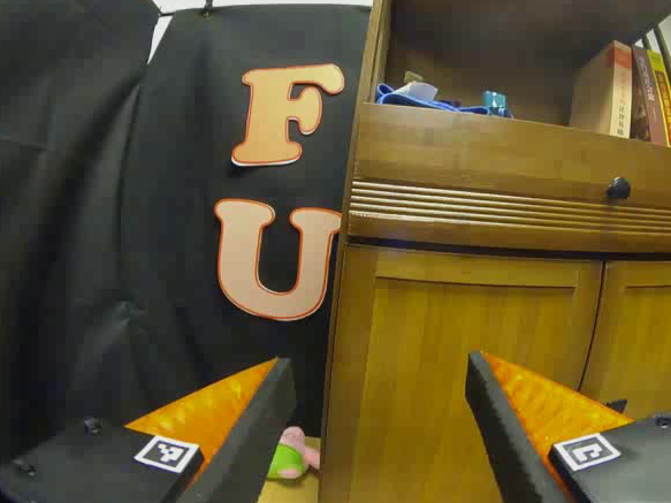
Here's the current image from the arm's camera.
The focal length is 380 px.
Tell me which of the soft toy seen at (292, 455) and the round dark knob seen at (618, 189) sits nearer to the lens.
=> The round dark knob.
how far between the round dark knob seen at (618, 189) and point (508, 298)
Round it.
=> 7 inches.
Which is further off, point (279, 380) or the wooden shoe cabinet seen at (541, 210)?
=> The wooden shoe cabinet seen at (541, 210).
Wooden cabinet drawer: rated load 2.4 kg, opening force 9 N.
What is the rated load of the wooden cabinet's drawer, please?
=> The drawer's rated load is 2.4 kg.
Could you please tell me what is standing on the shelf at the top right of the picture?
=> A few books.
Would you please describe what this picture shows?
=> A gripper with two orange and black fingers faces a wooden cabinet with items on its shelf, next to a black cloth bearing the large letters F and U, with a pink and green toy near the floor.
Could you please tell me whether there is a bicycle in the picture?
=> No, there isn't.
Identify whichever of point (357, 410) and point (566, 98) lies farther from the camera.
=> Point (566, 98).
